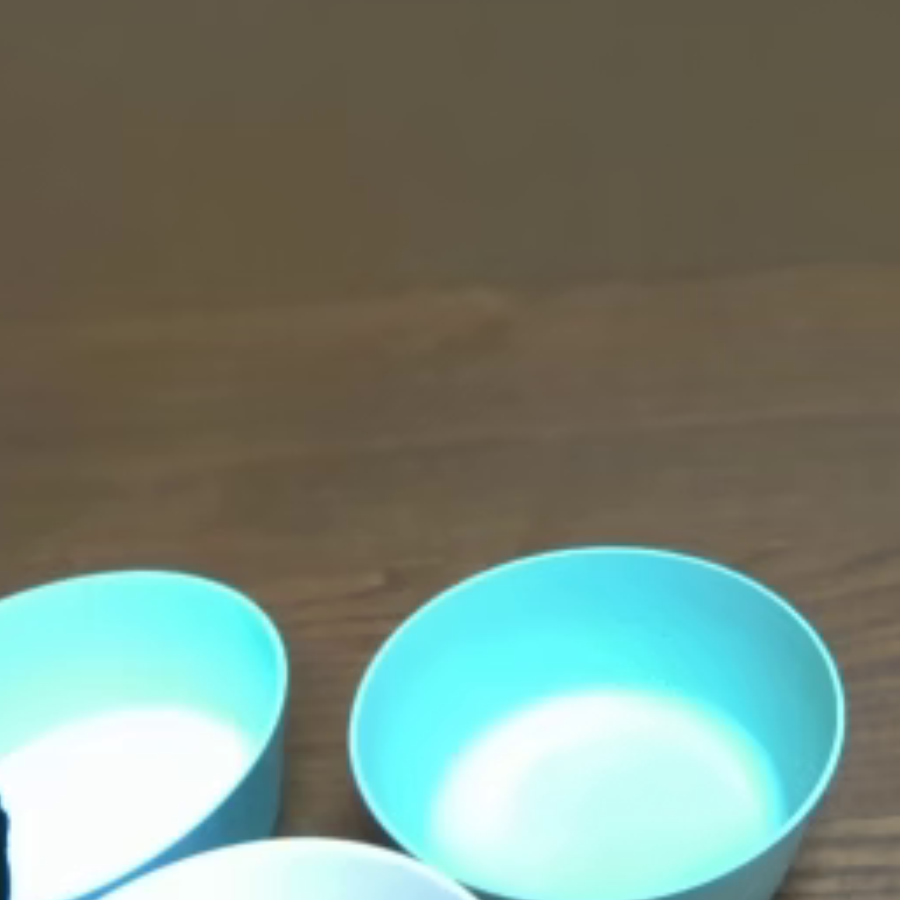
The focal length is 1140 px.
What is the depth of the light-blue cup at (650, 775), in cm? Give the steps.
Real span ~ 11.6 cm
Endpoints: (450, 593), (776, 890)
Span in pixels = sqrt((776 - 450)**2 + (890 - 593)**2) = 441 px
Depth = focal length * real span / span in pixels = 1140 * 11.6 / 441 = 30.0 cm
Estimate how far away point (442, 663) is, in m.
0.312
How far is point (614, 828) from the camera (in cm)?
29.9
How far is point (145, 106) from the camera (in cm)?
56.7
